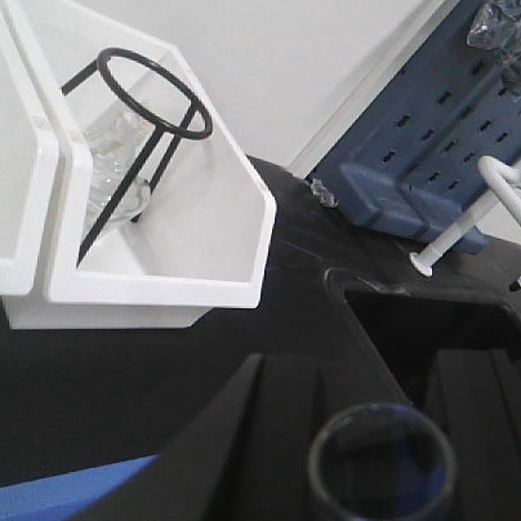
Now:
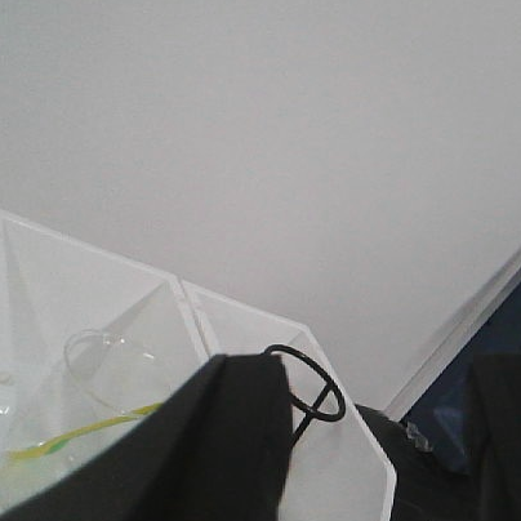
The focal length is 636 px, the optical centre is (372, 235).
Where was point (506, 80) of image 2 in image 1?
out of view
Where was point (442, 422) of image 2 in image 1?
[350, 178]
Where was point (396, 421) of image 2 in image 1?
[301, 177]
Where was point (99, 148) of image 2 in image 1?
out of view
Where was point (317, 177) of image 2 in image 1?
out of view
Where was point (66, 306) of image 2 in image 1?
out of view
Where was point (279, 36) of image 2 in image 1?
out of view
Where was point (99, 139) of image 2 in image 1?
out of view
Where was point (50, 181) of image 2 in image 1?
out of view
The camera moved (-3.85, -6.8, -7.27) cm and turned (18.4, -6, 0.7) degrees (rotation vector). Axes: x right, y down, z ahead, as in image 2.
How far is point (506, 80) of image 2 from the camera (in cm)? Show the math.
Match in image 1: out of view, so can't triangulate
Estimated depth ~ 71.9 cm
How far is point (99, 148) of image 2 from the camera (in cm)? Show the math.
Match in image 1: out of view, so can't triangulate
Estimated depth ~ 52.4 cm
